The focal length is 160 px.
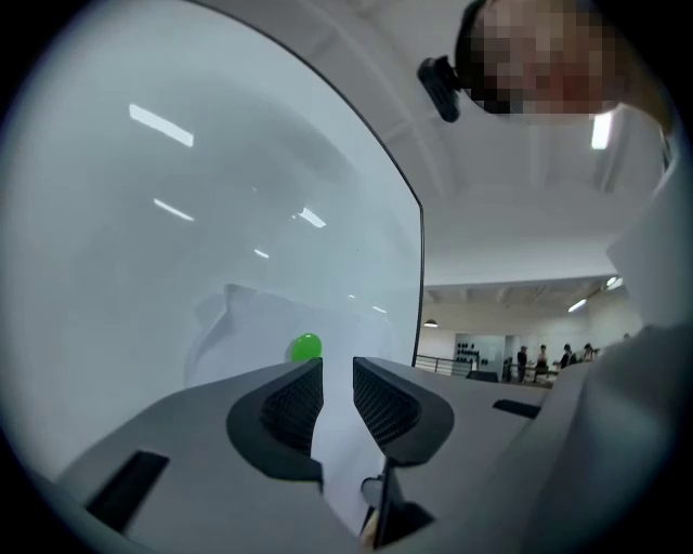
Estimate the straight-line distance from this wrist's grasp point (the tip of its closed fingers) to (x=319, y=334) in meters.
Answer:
0.048

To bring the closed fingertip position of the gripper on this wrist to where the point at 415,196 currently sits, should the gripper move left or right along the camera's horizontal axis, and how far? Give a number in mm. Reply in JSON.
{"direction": "right", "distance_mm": 191}

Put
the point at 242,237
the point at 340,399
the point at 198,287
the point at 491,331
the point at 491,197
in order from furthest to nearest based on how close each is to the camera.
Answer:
the point at 491,331
the point at 491,197
the point at 340,399
the point at 242,237
the point at 198,287

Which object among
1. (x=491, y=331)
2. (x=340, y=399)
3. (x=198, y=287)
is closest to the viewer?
(x=198, y=287)

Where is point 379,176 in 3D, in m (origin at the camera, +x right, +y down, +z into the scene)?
(0.061, -0.183, 0.268)

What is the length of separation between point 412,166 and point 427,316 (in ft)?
18.139

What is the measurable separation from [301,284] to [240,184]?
0.093 m

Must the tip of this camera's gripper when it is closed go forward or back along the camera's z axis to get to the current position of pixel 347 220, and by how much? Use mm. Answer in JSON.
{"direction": "forward", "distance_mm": 78}

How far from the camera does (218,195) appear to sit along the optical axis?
0.089m

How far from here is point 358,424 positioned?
6.94 inches

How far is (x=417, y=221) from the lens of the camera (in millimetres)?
409

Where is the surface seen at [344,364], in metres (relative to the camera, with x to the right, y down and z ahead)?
(-0.001, 0.096, 0.166)

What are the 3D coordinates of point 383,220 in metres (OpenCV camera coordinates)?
(0.062, -0.094, 0.258)

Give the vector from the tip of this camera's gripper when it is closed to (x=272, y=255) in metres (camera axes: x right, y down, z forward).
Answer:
(-0.065, -0.070, 0.008)

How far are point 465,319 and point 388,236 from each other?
6.675 m

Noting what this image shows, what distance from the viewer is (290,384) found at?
0.071m

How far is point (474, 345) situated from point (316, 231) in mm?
8531

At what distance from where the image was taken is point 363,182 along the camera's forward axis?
0.223m

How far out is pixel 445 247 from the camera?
7.411 ft

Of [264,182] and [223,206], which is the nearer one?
[223,206]

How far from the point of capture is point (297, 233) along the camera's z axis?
0.136 meters

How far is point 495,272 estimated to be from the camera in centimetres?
163.4

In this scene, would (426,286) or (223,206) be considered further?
(426,286)

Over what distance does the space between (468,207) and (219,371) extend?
127.48 inches

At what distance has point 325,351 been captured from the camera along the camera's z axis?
0.149 metres

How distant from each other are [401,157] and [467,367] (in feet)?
23.522

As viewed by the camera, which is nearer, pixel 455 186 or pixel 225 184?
pixel 225 184
